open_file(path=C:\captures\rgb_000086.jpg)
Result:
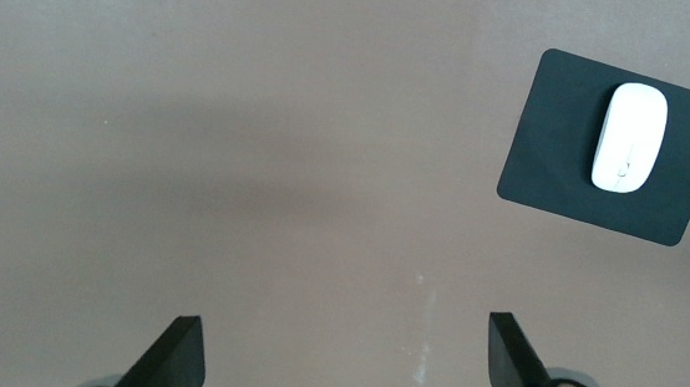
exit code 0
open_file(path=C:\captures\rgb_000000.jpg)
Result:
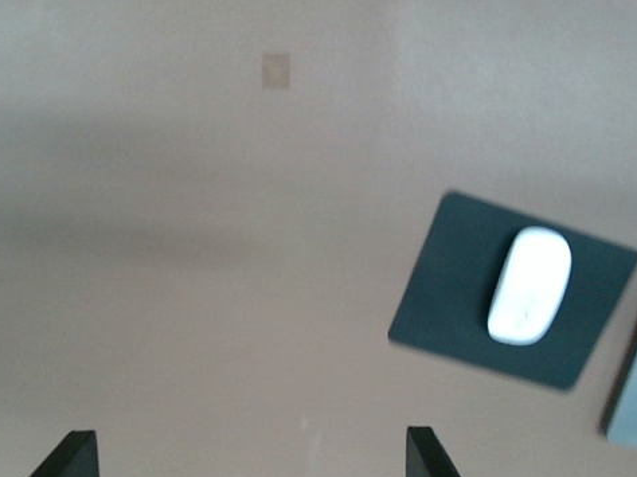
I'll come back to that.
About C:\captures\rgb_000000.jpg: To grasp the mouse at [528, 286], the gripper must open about 0.064m.
